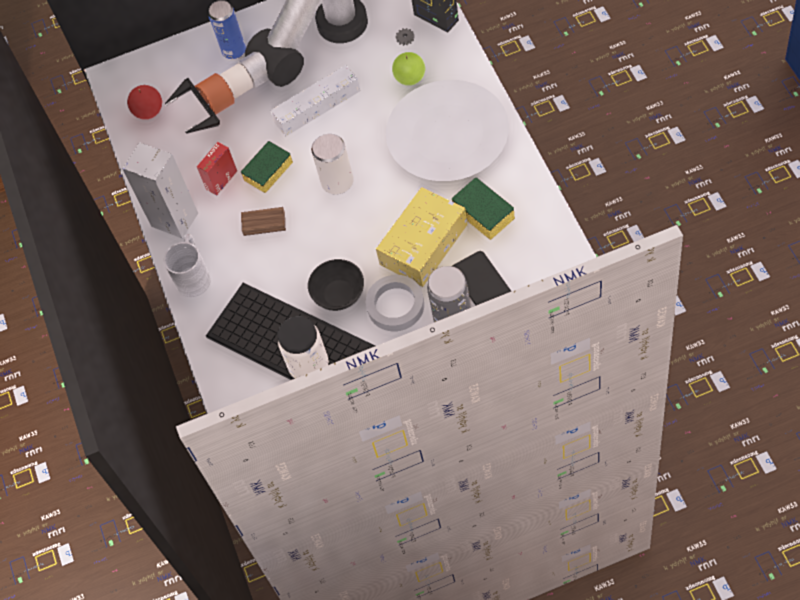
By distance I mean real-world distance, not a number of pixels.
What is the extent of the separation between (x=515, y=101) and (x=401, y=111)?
120.1cm

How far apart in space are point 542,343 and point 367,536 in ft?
2.002

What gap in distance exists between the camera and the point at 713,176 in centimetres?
388.0

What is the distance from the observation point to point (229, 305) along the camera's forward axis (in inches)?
108.51

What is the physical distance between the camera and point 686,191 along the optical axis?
12.686ft

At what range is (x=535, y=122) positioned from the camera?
4031mm

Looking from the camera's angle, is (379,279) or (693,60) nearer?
(379,279)

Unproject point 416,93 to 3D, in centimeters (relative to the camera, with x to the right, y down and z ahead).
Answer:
(3.4, -42.0, 294.5)

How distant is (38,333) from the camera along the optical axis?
388.6 cm

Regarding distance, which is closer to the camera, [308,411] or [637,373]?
[308,411]

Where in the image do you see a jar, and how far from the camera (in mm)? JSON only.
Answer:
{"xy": [447, 292], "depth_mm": 2567}

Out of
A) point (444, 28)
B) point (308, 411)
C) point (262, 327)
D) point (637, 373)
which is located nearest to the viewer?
point (308, 411)

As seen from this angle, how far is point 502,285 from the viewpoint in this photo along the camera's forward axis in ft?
8.908

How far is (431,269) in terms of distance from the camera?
2738 millimetres

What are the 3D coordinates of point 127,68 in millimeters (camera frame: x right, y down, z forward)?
(-580, -493, 3084)

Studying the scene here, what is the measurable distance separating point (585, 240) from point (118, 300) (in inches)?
40.78

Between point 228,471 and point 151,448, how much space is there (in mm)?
453

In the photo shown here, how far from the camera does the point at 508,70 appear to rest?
4.128 metres
